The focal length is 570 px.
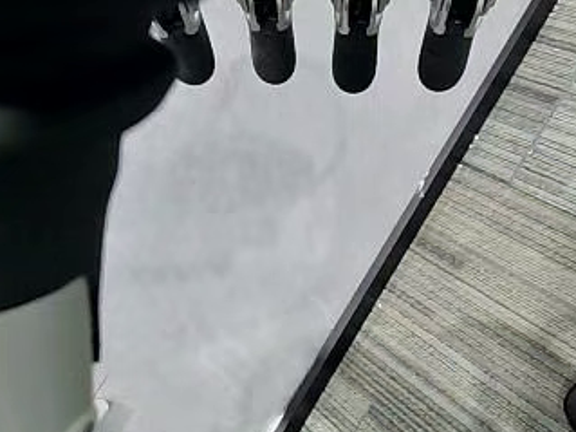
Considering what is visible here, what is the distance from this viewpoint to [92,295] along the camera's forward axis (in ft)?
0.26

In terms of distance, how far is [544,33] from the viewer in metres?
0.70

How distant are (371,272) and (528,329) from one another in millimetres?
192

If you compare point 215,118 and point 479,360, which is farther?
point 479,360

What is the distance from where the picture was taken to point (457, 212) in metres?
0.75

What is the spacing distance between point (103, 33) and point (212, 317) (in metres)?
0.49

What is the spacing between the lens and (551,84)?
0.73 meters

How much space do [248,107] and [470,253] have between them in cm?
40.4

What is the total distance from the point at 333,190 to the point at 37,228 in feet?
1.66

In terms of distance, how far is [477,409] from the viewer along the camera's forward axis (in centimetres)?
65.6

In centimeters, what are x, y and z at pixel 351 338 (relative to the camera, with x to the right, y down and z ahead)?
(8.1, 15.9, 73.5)

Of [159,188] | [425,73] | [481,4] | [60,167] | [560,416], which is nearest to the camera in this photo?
[60,167]

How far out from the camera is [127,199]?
1.339 feet

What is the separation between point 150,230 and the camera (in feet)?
1.43

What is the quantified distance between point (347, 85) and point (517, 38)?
0.57 m

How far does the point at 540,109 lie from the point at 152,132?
0.54 m

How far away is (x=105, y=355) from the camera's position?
0.47 metres

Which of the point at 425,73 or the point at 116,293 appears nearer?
the point at 425,73

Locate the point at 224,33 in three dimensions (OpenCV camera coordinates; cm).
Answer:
(-4.4, -12.6, 39.6)

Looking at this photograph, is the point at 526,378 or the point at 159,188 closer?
the point at 159,188

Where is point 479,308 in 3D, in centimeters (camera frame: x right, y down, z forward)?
(23.4, 11.3, 69.0)

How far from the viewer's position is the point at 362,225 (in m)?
0.63

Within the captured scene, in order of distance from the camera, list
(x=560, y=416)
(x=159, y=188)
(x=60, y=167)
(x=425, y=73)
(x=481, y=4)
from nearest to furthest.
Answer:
(x=60, y=167), (x=481, y=4), (x=425, y=73), (x=159, y=188), (x=560, y=416)
